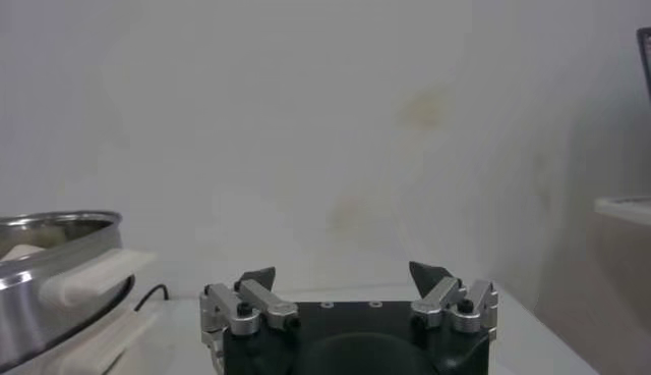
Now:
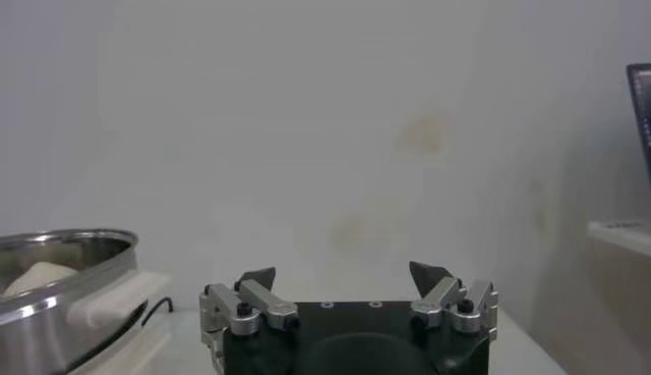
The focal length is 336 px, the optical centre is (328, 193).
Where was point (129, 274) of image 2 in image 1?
[110, 252]
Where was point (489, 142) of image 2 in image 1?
[491, 117]
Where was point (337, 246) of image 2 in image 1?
[335, 228]
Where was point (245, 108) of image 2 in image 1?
[237, 86]
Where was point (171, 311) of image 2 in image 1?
[166, 298]
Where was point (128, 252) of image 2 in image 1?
[110, 230]
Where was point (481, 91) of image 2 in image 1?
[482, 63]
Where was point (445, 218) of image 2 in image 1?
[446, 197]
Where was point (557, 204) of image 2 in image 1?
[563, 180]
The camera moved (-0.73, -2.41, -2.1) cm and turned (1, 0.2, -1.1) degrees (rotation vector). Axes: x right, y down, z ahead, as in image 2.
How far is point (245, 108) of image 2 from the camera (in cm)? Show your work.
Same point in image 1: (237, 86)
Lens distortion: small
Without the rotation = (237, 86) rotated by (-1, -0.2, 1.1) degrees = (238, 91)
Disparity in y = 91 − 108 = -17 px
Pixels from centre = 91 − 193 = -102 px
Depth = (focal length × move down − pixels from centre × move ahead) ÷ disparity = (336 × (-2.41) − (-102) × (-2.1)) ÷ (-17) = (-809.76 − 214.2) ÷ (-17) = -1023.96 ÷ (-17) = 60.2 cm
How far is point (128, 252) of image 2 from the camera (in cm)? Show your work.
Same point in image 1: (110, 230)
Lens distortion: small
Without the rotation = (110, 230) rotated by (-1, -0.2, 1.1) degrees = (107, 232)
Disparity in x = 107 − 128 = -21 px
Pixels from centre = 107 − 328 = -221 px
Depth = (focal length × move right − pixels from centre × move ahead) ÷ disparity = (336 × (-0.73) − (-221) × (-2.1)) ÷ (-21) = (-245.28 − 464.1) ÷ (-21) = -709.38 ÷ (-21) = 33.8 cm
